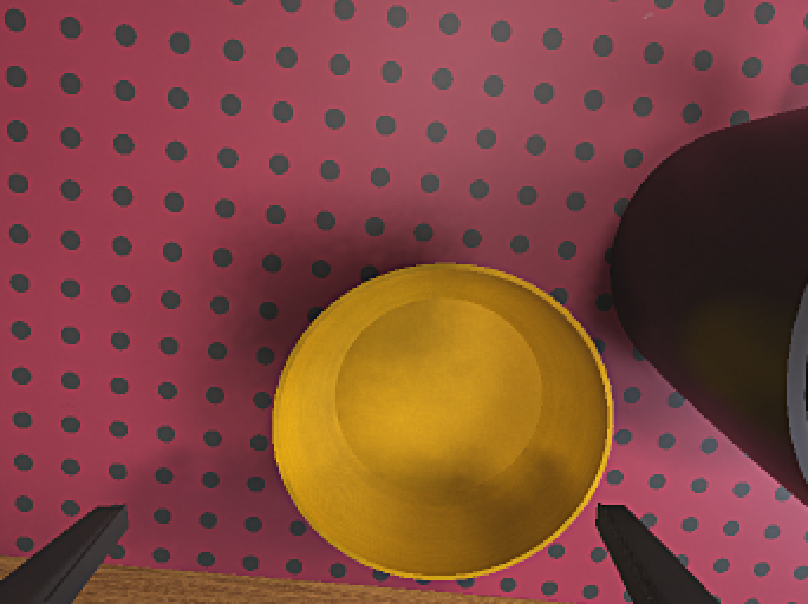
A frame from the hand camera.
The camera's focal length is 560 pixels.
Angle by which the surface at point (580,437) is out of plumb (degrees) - 29°
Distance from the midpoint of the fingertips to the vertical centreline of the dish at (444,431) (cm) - 2.1 centimeters
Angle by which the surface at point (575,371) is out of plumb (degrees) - 30°
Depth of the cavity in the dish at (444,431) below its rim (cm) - 2.2 centimeters
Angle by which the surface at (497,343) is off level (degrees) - 0°
